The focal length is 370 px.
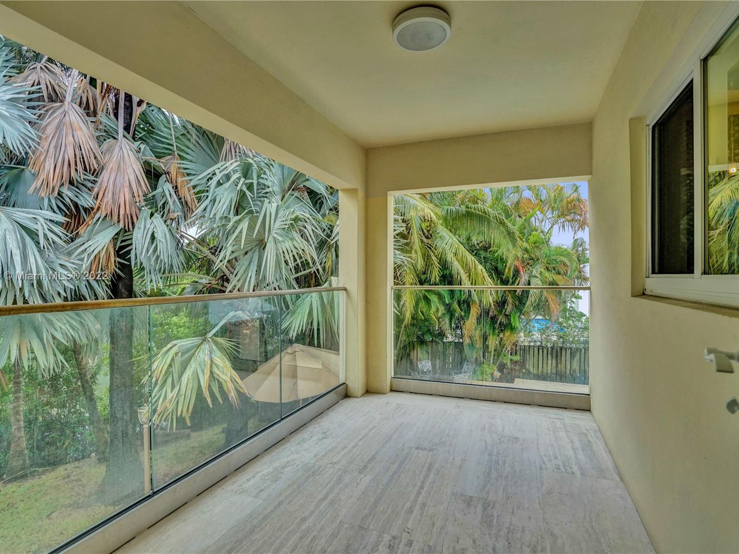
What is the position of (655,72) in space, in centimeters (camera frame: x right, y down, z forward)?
(129, -92, 172)

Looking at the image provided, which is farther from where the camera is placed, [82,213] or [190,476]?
[82,213]

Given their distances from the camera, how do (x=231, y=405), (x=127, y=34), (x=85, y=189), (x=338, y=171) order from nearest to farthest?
(x=127, y=34) → (x=231, y=405) → (x=338, y=171) → (x=85, y=189)

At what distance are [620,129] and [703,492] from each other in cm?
198

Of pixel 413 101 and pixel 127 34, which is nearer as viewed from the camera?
pixel 127 34

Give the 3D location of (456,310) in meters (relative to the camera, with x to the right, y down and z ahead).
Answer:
(0.95, 0.36, 4.08)

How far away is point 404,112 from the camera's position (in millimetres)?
3100

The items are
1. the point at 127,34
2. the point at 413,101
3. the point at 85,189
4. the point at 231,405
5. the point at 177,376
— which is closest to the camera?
the point at 127,34

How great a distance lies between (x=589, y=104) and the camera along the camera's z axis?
299cm

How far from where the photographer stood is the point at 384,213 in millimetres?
4018

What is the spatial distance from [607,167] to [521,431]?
2.09 metres

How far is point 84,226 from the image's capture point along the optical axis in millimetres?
4241

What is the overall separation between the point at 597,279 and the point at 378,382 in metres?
2.30

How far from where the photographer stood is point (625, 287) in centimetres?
222

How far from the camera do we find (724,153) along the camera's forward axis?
126 centimetres

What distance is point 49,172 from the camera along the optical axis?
3.92 metres

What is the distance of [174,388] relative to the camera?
77.8 inches

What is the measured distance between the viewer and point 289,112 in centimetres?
269

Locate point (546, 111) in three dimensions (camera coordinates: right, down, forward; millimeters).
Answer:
(1449, -1363, 3104)

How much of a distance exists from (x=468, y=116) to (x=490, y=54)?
912mm

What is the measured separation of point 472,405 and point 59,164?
508cm

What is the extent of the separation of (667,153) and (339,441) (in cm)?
264

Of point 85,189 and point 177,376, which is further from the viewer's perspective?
point 85,189
